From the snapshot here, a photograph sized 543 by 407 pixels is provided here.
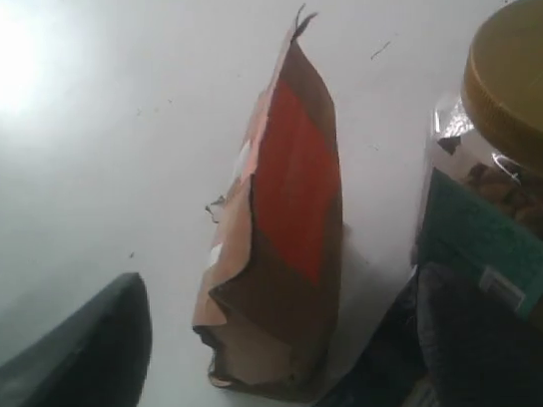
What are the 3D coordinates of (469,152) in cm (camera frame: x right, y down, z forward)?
(8.1, -2.1, 20.1)

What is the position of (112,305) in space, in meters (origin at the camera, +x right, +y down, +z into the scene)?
(-0.032, 0.020, 0.101)

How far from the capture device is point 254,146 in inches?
6.61

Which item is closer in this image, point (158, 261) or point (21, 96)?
point (158, 261)

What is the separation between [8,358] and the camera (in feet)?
1.020

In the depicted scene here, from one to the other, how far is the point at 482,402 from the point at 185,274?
0.257 m

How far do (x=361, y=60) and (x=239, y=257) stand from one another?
330 mm

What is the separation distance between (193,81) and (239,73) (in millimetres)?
43

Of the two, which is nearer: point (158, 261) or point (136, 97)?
point (158, 261)

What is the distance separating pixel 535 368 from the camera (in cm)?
7.4

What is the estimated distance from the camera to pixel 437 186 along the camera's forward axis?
0.742 ft

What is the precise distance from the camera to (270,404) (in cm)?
27.2

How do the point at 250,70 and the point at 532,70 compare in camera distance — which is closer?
the point at 532,70

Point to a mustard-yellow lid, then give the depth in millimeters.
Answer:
[534,77], 175 millimeters

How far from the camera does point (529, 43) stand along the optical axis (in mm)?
185

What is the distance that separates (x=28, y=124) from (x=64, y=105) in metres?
0.035

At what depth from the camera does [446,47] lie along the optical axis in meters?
0.423

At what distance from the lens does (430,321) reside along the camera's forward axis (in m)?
0.112
